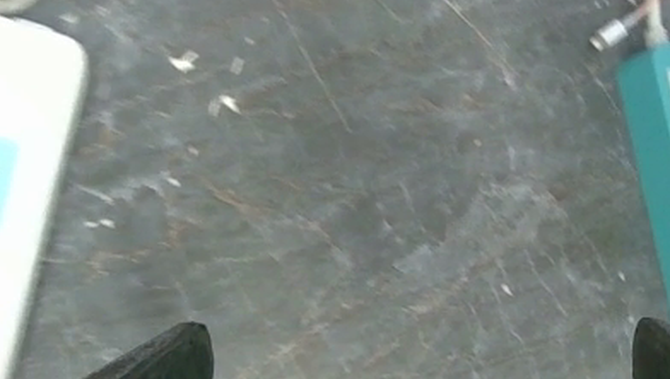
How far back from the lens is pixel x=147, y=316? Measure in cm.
Pixel x=147, y=316 sits about 31.0 centimetres away.
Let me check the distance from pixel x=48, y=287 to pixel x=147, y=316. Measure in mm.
Looks like 38 millimetres.
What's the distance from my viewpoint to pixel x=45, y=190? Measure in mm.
Somewhere near 278 millimetres.
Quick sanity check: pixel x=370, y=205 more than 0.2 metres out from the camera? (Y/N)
Y.
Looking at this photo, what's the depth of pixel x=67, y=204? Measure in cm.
30.8 centimetres from the camera.
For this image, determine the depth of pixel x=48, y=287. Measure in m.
I'd say 0.301 metres.
